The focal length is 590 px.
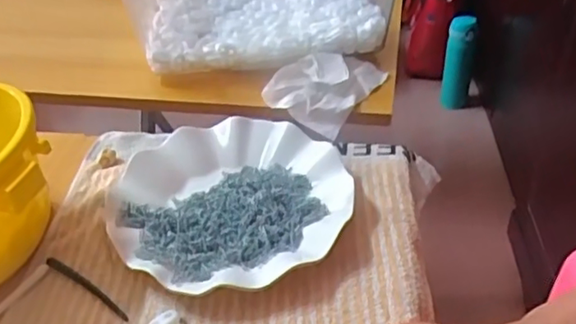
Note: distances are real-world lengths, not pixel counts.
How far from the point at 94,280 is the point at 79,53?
367 millimetres

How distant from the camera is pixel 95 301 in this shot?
399 millimetres

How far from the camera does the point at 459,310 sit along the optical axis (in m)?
0.976

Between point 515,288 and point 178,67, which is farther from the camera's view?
point 515,288

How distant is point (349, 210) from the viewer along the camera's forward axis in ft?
1.413

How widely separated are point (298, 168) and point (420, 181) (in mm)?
111

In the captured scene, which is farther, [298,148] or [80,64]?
[80,64]

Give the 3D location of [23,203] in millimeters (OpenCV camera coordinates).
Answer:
(-168, 26, 368)

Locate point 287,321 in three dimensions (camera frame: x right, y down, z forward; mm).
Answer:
(-1, 102, 378)

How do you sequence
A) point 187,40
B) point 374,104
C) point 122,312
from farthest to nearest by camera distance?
point 187,40 → point 374,104 → point 122,312

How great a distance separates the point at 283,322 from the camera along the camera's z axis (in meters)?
0.378

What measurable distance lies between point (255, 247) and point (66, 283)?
13.6 centimetres

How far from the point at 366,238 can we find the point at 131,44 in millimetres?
401

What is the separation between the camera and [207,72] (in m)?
0.625

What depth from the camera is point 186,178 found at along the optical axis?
494mm

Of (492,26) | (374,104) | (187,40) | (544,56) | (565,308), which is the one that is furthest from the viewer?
(492,26)

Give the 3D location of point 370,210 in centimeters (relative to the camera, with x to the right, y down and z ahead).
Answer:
(6.5, 3.8, 46.4)

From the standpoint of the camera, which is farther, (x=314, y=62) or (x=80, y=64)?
(x=80, y=64)

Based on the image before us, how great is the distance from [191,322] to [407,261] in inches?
6.12

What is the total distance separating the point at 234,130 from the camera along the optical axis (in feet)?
1.701

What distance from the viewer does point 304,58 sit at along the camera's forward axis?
617 mm

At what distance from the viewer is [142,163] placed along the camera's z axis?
0.486m

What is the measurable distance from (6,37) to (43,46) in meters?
0.077
